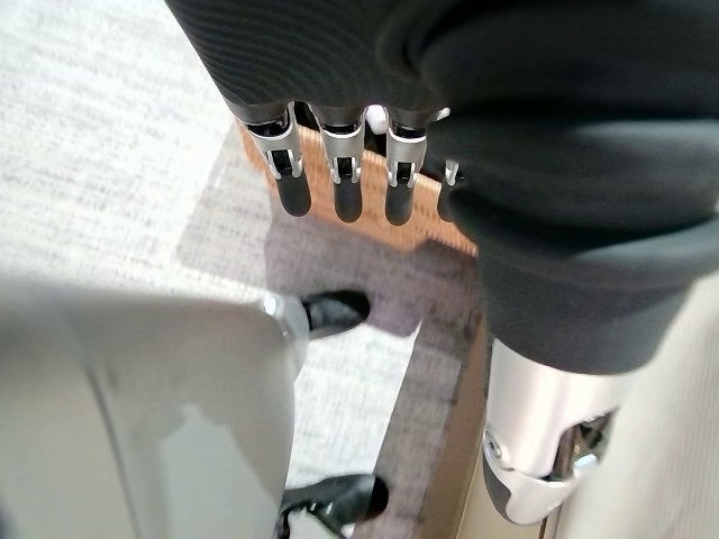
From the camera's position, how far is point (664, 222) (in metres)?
0.052

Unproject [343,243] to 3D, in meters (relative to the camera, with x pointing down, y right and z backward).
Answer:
(-0.082, -0.042, -0.614)

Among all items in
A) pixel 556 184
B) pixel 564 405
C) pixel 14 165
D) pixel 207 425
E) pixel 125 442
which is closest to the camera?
pixel 556 184

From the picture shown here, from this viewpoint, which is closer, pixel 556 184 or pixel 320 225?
pixel 556 184

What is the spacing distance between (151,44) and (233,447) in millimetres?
720

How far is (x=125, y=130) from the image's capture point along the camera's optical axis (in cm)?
56.7

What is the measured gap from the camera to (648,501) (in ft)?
1.001

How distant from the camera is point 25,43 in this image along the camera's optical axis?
55.7 cm

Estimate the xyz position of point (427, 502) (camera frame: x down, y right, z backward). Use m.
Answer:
(0.352, 0.100, -0.585)

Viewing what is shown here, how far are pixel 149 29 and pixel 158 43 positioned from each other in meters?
0.030

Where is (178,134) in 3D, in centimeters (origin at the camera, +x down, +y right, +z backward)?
(-25.7, -31.1, -58.3)

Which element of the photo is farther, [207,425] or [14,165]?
[14,165]

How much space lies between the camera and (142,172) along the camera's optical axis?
56.1 centimetres

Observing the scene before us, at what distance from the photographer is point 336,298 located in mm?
574

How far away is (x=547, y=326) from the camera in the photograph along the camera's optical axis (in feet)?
0.215

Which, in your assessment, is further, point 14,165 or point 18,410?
point 14,165

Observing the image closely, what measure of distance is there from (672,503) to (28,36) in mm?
1038

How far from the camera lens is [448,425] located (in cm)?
60.9

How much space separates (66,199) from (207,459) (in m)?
0.578

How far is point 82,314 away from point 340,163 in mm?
114

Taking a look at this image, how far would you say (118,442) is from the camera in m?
0.114

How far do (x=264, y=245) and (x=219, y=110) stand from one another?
249mm

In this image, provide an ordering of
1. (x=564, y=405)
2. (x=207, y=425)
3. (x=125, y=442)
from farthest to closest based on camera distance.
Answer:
(x=207, y=425)
(x=125, y=442)
(x=564, y=405)
